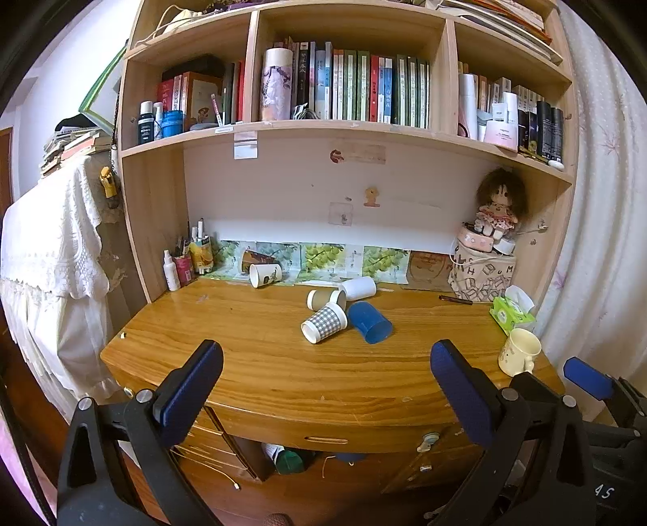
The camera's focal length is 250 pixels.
<question>Which is the more faraway one, the desk at pixel <259, 364> or pixel <440, 286>?
A. the desk at pixel <259, 364>
B. pixel <440, 286></question>
<answer>B. pixel <440, 286></answer>
<question>Depth-wise, which is further back, pixel <483, 178> or the blue cup at pixel <370, 323>?
A. the blue cup at pixel <370, 323>
B. pixel <483, 178></question>
<answer>B. pixel <483, 178></answer>
<question>Let me know the depth of pixel <380, 378>.
A. 0.780 metres
B. 0.455 metres
C. 1.339 metres
D. 2.299 metres</question>
<answer>B. 0.455 metres</answer>
<question>Tell me the distance from the viewpoint to pixel <140, 299>.
A. 0.649 metres
B. 0.213 metres
C. 0.309 metres
D. 0.448 metres</question>
<answer>A. 0.649 metres</answer>
<question>how far is the checked cup at pixel <324, 323> from the desk at pixel <259, 364> in real life
A. 0.267 metres
B. 0.167 metres</question>
<answer>B. 0.167 metres</answer>
<question>Which of the two, pixel <406, 67> or pixel <331, 269>, is further from the camera?
A. pixel <406, 67>
B. pixel <331, 269></question>
<answer>B. pixel <331, 269></answer>
<question>Does the checked cup at pixel <324, 323> fall at a range of less than 0.2 metres from the camera?
A. Yes
B. No</question>
<answer>B. No</answer>
<question>Where along the depth axis is pixel <317, 124>, counting from the camera?
A. 0.391 metres
B. 0.271 metres</question>
<answer>A. 0.391 metres</answer>
